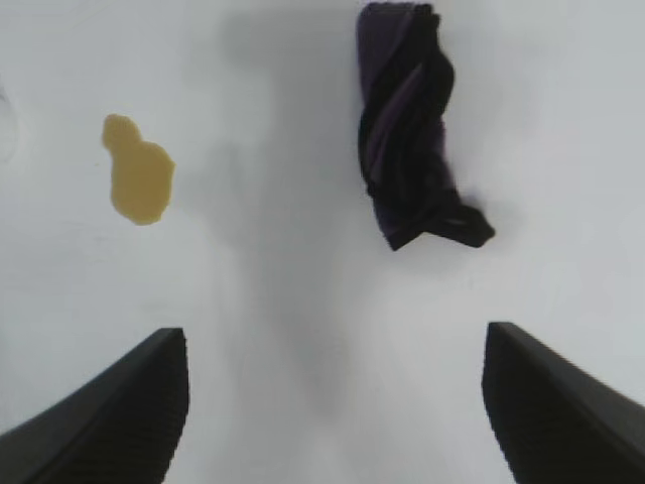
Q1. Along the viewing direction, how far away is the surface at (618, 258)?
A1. About 238 millimeters from the camera.

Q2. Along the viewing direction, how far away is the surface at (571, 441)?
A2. About 83 millimeters from the camera.

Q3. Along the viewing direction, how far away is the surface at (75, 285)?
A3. About 373 millimeters from the camera.

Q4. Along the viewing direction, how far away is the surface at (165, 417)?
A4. About 106 millimeters from the camera.

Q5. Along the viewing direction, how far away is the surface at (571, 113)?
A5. About 240 millimeters from the camera.

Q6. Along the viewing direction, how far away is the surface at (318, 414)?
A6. About 302 millimeters from the camera.

